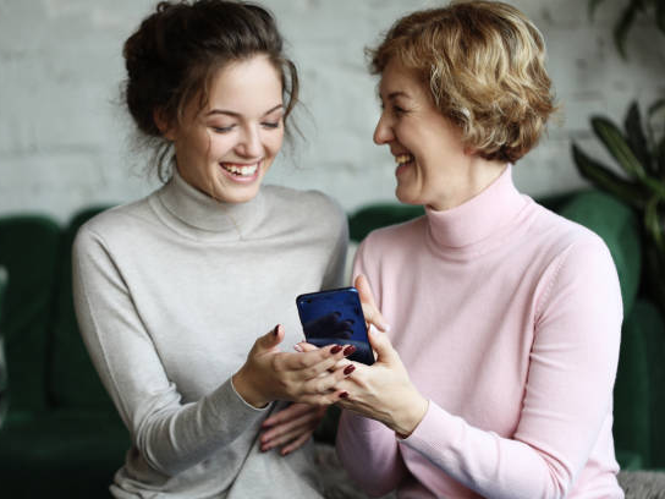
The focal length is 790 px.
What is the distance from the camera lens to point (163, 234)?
4.48 ft

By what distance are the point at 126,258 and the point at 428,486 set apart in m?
0.62

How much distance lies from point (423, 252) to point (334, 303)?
0.32m

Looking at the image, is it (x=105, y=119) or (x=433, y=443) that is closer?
(x=433, y=443)

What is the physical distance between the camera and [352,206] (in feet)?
8.40

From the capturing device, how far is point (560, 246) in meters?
1.17

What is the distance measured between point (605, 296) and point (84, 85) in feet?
6.55

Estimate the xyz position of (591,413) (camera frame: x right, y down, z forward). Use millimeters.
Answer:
(363, 231, 1114)

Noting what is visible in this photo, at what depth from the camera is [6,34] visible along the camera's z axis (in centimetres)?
262

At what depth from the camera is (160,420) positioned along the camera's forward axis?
1.23 metres

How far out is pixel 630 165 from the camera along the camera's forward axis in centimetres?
211

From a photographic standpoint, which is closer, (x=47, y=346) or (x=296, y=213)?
(x=296, y=213)

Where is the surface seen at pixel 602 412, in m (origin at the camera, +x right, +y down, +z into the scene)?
(0.38, 0.23, 1.13)

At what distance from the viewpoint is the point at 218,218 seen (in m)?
1.37

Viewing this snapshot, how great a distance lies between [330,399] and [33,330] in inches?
62.9

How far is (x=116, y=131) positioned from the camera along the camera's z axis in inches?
103

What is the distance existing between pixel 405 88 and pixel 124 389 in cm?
67

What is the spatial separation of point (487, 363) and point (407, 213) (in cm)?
108

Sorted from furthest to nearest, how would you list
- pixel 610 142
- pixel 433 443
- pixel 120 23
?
pixel 120 23
pixel 610 142
pixel 433 443

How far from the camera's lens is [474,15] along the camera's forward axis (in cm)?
121

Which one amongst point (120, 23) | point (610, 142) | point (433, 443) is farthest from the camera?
point (120, 23)

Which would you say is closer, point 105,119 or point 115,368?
point 115,368

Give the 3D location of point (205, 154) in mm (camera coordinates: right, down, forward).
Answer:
(-206, -155, 1282)
